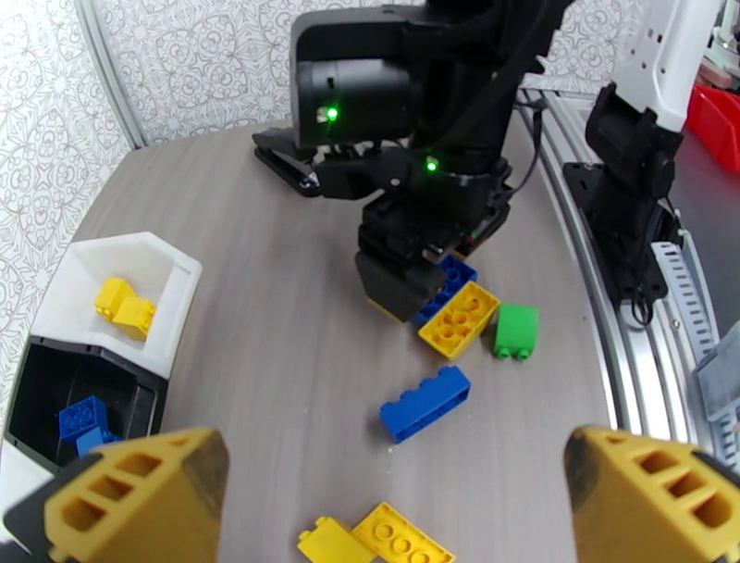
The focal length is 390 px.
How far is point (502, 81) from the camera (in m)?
0.161
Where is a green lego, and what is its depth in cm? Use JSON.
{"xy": [517, 331], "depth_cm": 27.5}
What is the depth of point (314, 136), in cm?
16.5
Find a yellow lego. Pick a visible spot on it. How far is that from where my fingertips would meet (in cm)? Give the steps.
Where the fingertips would meet: pixel (397, 458), depth: about 9.0 cm
Yellow lego: pixel (460, 320), depth: about 29.9 cm
Ahead = object depth - fingertip depth = 29.9 - 9.0 = 20.9 cm
Right of the fingertips: about 5.4 cm
Down from the fingertips: about -0.8 cm
Distance = sqrt(ahead^2 + right^2 + down^2) = sqrt(20.9^2 + 5.4^2 + (-0.8)^2) = 21.6 cm
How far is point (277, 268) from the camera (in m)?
0.366
